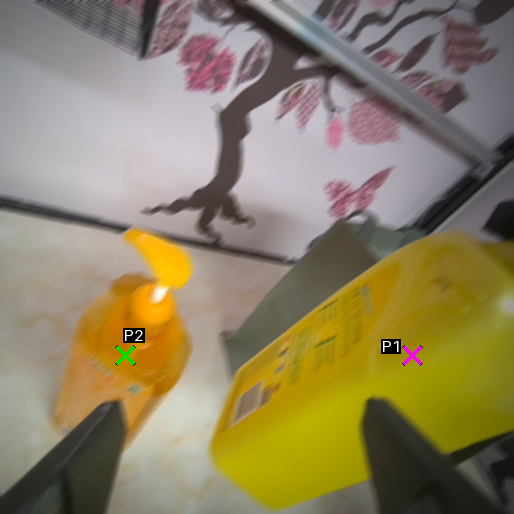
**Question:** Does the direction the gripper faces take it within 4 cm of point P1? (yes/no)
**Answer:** No

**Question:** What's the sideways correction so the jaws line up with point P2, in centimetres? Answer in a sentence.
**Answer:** To line the gripper up with point P2, it needs to move 8.8 cm to the left.

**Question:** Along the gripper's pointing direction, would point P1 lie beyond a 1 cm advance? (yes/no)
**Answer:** Yes

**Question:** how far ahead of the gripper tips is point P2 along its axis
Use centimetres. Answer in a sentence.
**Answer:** Moving straight along its axis, the tool tip reaches the level of point P2 after 10.7 cm.

